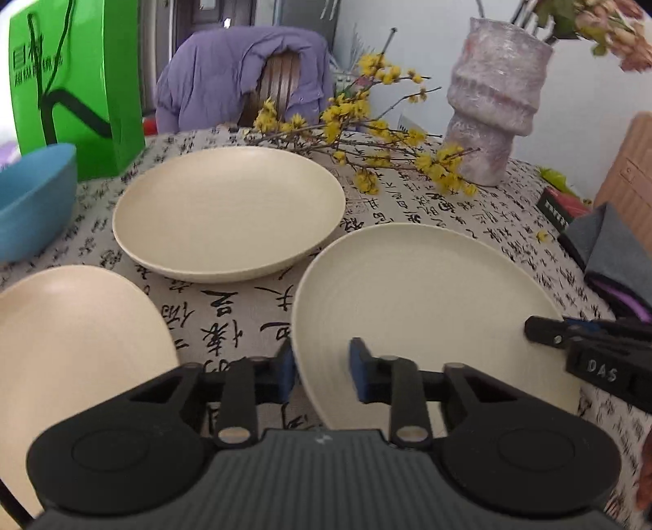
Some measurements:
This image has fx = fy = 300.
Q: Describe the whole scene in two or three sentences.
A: A table covered with a cloth printed with black characters holds several cream plates, a blue bowl and a pinkish vase of flowers. Sprigs of yellow blossom lie behind the plates, and a bright green bag stands at the left. Black gripper jaws reach in from the bottom, and a purple garment hangs over a chair in the background.
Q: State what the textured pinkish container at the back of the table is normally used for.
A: Holding flowers
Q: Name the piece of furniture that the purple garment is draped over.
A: A wooden chair
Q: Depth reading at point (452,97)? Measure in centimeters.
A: 34.1 cm
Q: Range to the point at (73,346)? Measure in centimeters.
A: 14.3 cm
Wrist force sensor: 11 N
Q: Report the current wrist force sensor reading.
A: The wrist force sensor reads 11 N.
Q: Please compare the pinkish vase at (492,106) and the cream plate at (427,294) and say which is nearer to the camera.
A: the cream plate
